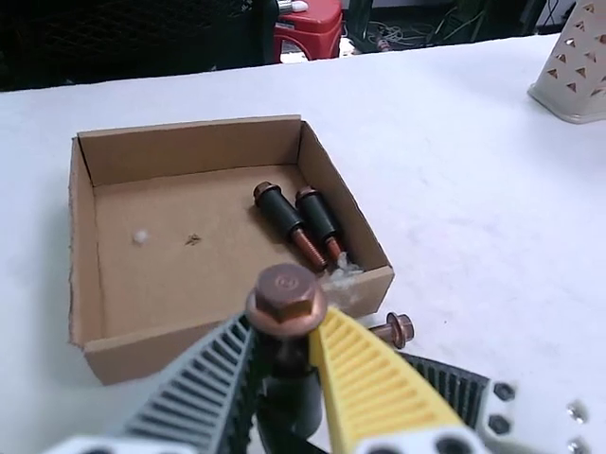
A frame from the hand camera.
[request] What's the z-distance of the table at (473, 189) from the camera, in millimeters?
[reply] about 382mm
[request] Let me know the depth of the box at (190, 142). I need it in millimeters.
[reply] about 338mm
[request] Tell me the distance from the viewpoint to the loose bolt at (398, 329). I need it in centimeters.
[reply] about 26.2cm
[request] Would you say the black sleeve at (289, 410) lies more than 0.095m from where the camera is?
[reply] yes
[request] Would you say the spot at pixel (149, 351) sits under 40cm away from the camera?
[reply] yes
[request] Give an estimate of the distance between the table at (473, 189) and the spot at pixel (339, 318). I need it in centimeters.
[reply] about 30.9cm
